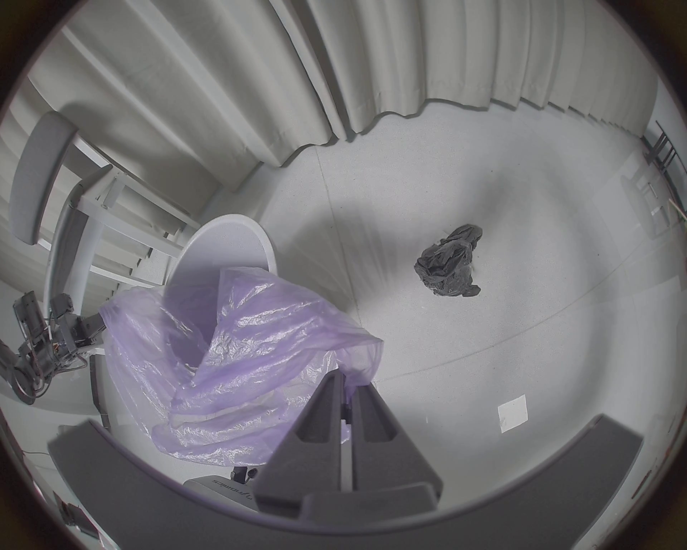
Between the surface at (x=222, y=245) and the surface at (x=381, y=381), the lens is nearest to the surface at (x=222, y=245).
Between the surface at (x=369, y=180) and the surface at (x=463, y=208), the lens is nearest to the surface at (x=463, y=208).
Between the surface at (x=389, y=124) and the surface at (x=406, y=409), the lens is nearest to the surface at (x=406, y=409).
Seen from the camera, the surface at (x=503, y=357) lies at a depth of 261 mm.
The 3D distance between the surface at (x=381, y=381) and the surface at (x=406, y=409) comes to 73 mm.
